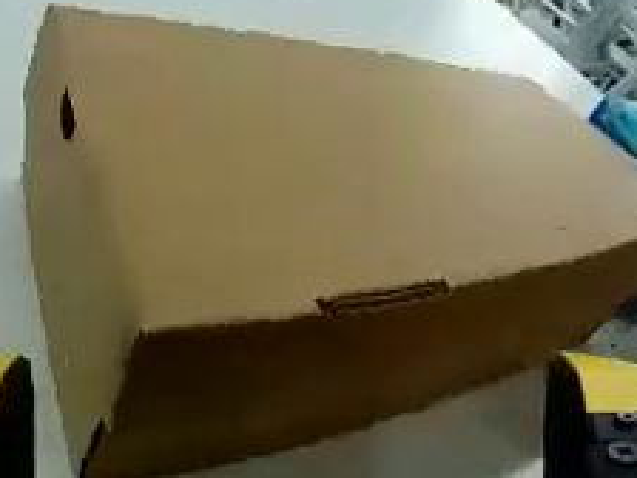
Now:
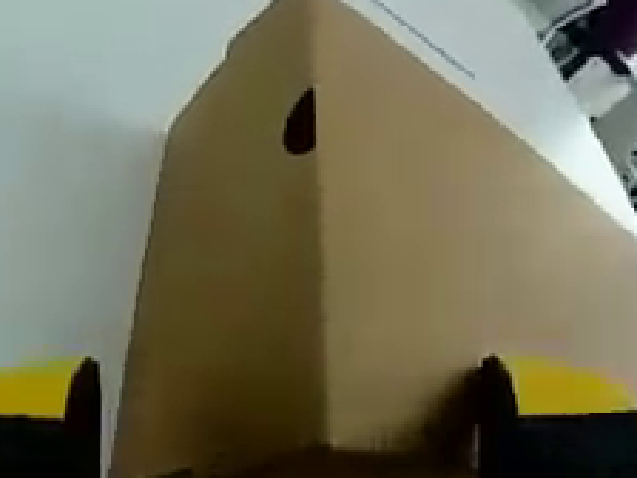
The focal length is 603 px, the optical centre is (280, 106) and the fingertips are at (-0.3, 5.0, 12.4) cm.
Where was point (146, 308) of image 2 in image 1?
[47, 311]
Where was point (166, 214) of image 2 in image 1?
[36, 238]
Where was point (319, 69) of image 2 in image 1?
[69, 70]
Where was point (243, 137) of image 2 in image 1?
[51, 145]
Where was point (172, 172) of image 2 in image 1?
[29, 198]
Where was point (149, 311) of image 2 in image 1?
[49, 311]
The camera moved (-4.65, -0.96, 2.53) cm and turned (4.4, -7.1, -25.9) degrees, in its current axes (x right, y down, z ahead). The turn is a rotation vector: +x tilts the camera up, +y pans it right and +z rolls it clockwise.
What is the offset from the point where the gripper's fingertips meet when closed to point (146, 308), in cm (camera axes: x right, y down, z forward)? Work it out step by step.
Same point in image 1: (47, 311)
Lens distortion: too large to triangulate
Estimated depth ≈ 17.7 cm
Right of the camera ≈ -4.2 cm
Down from the camera ≈ 6.3 cm
From the fingertips = (right, down, depth) - fingertips = (-4.2, 6.3, 17.7) - (-0.3, 5.0, 12.4) = (-3.9, 1.3, 5.3) cm
Between the fingers? no
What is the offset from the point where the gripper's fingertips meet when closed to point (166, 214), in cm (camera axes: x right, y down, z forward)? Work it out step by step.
Same point in image 1: (36, 238)
Lens distortion: too large to triangulate
Estimated depth ≈ 20.3 cm
Right of the camera = (x - centre x) × depth / focal length = (166 - 280) × 20.3 / 603 = -3.8 cm
Down from the camera = (y - centre y) × depth / focal length = (214 - 106) × 20.3 / 603 = 3.6 cm
From the fingertips = (right, down, depth) - fingertips = (-3.8, 3.6, 20.3) - (-0.3, 5.0, 12.4) = (-3.5, -1.4, 7.9) cm
Between the fingers? no
